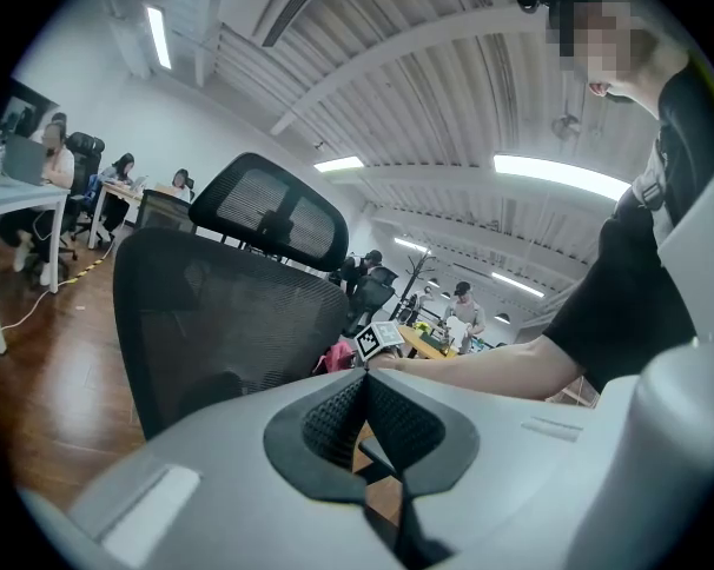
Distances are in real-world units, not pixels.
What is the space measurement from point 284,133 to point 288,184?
3.796 metres

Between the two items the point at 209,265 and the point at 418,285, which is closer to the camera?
the point at 209,265

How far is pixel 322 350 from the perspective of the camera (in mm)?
459

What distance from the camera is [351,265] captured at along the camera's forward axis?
7.322 ft

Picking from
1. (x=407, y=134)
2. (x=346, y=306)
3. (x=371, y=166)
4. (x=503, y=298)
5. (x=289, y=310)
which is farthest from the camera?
(x=503, y=298)

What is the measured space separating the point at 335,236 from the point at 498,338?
519.7 centimetres

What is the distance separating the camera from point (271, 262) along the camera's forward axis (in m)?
0.360

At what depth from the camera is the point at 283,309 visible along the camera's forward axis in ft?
1.247

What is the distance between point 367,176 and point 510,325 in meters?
4.885

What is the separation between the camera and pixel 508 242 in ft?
8.110

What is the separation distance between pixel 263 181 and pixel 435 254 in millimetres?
4795

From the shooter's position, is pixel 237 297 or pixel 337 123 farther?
pixel 337 123

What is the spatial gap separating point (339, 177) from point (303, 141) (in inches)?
41.50

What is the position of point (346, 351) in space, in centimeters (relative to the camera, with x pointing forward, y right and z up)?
(50.5, -3.0, -19.7)

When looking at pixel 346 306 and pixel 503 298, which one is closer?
pixel 346 306

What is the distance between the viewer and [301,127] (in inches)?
99.39

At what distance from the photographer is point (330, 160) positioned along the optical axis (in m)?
2.390

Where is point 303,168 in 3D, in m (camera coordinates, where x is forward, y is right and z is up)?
(3.284, -1.142, 2.441)

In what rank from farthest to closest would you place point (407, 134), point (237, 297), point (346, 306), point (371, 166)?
point (371, 166) > point (407, 134) > point (346, 306) > point (237, 297)

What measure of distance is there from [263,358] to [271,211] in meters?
0.305

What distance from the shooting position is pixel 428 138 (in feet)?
5.611

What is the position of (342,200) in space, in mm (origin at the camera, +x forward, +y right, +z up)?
(4157, -374, 2091)

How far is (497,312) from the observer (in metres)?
3.863
